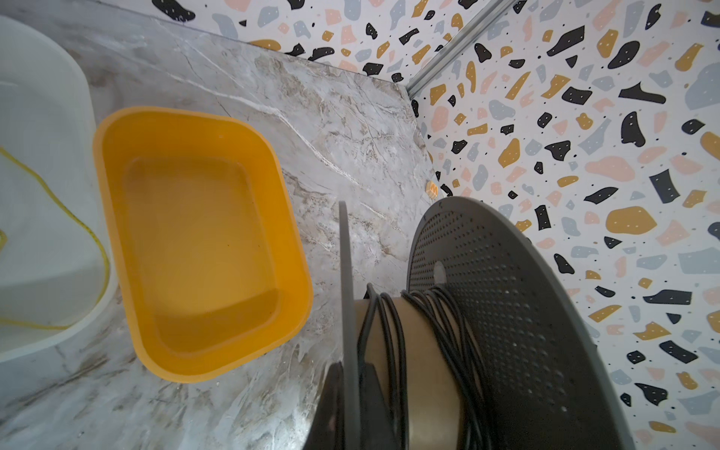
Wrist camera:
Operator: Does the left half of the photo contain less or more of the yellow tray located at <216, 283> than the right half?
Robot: More
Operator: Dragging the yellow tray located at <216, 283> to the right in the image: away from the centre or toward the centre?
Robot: Toward the centre
